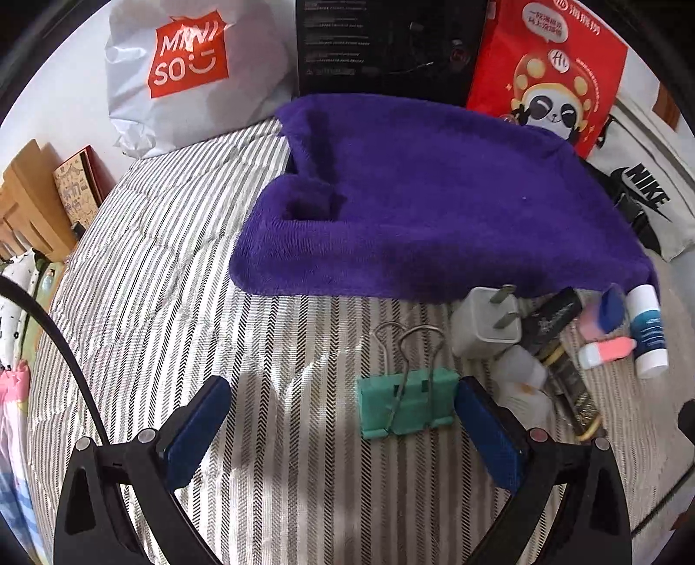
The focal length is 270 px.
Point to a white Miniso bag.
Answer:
[182, 78]

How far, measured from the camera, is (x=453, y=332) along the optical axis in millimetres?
127

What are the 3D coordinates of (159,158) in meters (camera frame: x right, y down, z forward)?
(-0.222, -0.172, 0.231)

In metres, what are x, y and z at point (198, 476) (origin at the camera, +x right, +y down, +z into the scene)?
(-0.068, 0.083, 0.091)

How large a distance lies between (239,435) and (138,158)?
34.7cm

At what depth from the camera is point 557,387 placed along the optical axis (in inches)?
4.17

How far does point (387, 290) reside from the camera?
0.135 meters

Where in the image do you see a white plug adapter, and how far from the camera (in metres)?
(488, 324), 0.104 metres

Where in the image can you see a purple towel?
(434, 217)

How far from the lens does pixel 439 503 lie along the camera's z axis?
0.088 m

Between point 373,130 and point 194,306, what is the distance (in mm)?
223

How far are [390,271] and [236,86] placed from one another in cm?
24.6

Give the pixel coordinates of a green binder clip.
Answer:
[406, 401]

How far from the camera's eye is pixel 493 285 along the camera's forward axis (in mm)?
132

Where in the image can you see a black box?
[386,44]

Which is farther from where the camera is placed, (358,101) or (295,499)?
(358,101)

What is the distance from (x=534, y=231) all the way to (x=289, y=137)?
7.59 inches

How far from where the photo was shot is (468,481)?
0.302ft

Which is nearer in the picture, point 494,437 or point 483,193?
point 494,437

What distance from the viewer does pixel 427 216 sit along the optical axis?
0.539 ft

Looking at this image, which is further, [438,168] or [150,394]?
[438,168]

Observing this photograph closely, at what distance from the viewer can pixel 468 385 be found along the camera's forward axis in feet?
0.314
